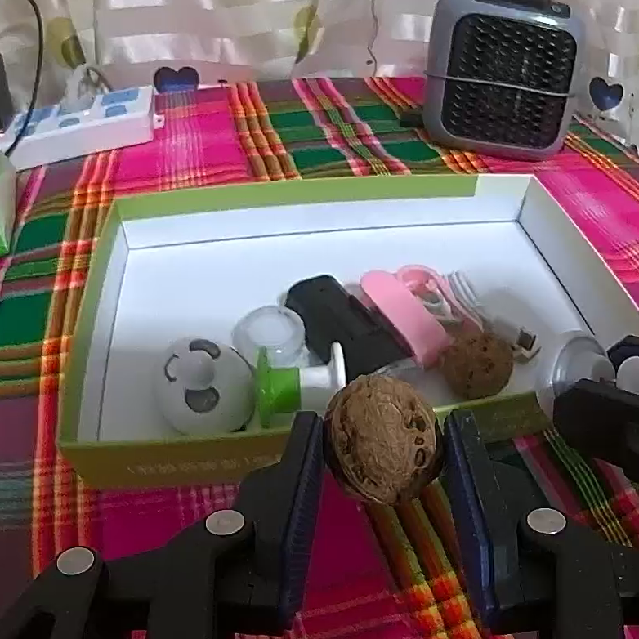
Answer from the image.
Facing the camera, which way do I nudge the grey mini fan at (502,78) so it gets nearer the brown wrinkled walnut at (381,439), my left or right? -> right
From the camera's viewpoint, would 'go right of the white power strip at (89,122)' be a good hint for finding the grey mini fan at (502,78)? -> yes
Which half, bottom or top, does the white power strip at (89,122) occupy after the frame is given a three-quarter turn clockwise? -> bottom
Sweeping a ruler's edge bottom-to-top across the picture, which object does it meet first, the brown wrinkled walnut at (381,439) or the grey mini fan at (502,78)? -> the brown wrinkled walnut
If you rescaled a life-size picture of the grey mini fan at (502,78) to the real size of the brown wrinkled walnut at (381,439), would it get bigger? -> no
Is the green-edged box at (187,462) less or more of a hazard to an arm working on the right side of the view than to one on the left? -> less
